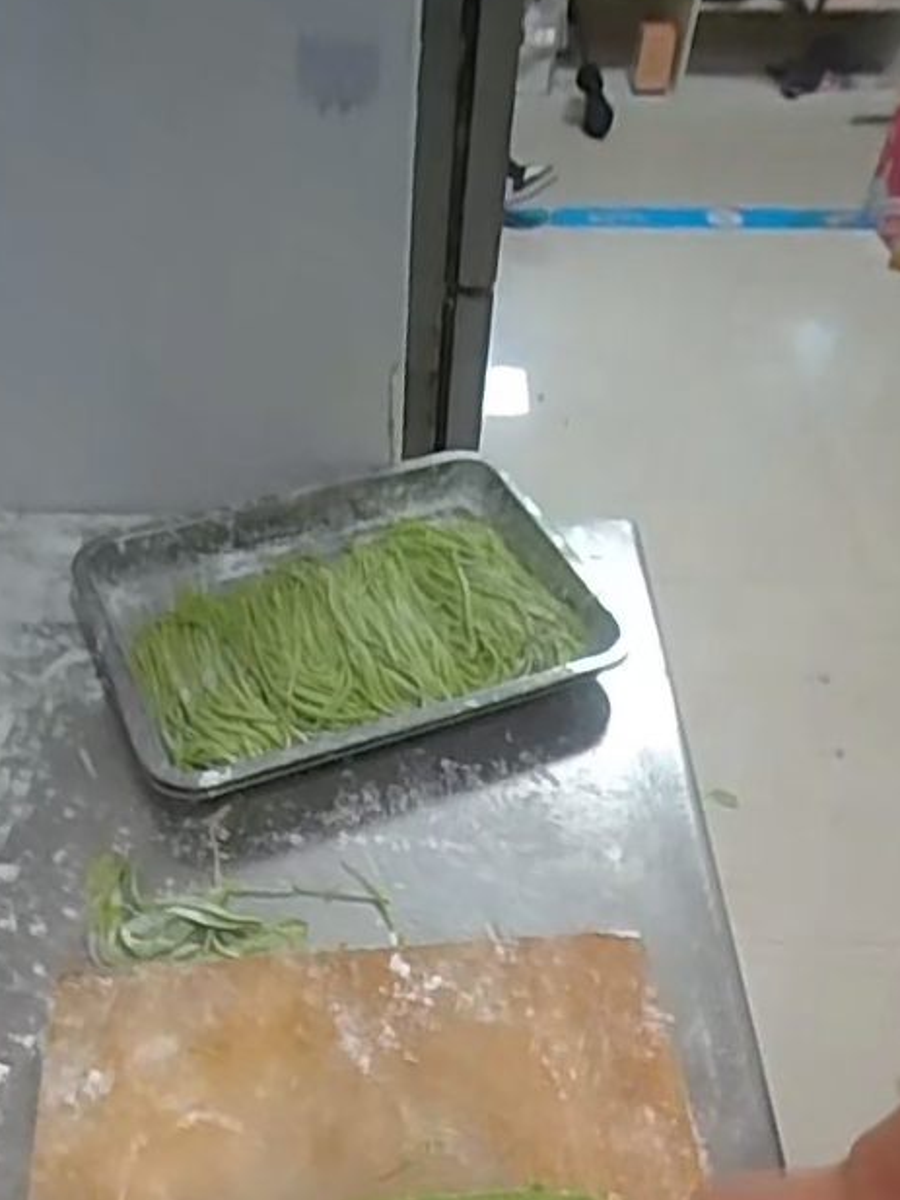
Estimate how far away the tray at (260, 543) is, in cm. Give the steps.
Endpoints: (106, 692), (566, 549)
Actual span ≈ 38.4 cm
Apparent span = √((566 − 106)² + (692 − 549)²) = 482 px
Focal length ≈ 1140 px
Distance = focal length × actual span ÷ apparent span = 1140 × 38.4 ÷ 482 = 90.8 cm
